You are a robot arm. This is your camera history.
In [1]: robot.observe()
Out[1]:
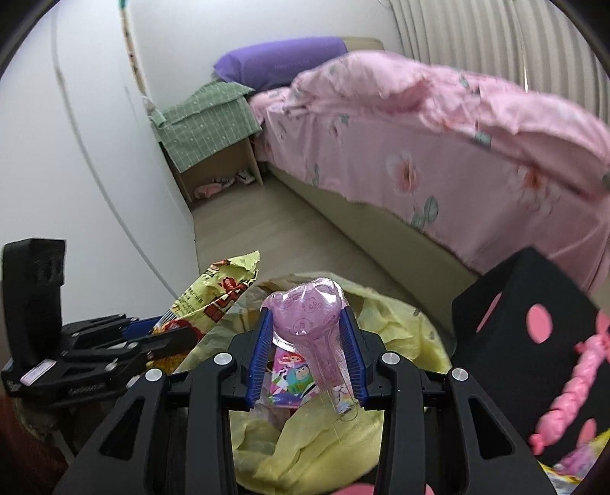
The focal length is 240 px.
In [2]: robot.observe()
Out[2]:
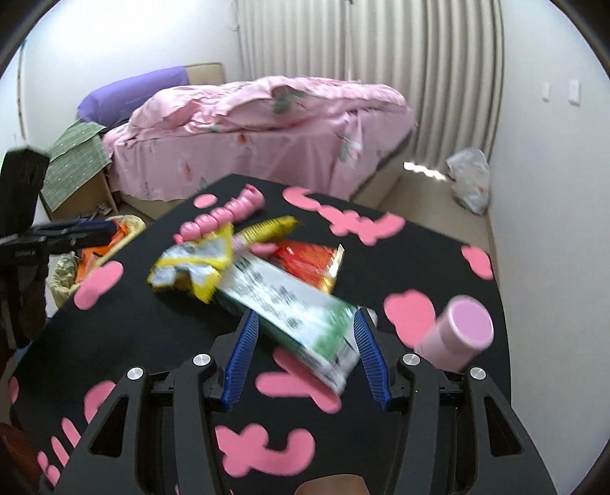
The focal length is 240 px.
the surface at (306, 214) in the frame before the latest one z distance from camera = 128 cm
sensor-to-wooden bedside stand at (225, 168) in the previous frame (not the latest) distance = 176 cm
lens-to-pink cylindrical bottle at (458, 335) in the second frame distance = 14 cm
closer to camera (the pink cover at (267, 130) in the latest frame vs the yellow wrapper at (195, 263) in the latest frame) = the yellow wrapper
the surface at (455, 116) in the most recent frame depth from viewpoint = 143 cm
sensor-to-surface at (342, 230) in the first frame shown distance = 103 cm
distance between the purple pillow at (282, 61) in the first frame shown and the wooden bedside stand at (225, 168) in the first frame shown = 100 cm
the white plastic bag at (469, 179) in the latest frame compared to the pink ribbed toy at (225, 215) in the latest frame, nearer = the pink ribbed toy
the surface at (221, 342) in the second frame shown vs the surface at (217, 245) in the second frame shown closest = the surface at (221, 342) in the second frame shown
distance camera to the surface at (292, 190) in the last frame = 42 cm
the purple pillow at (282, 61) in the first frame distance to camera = 135 cm
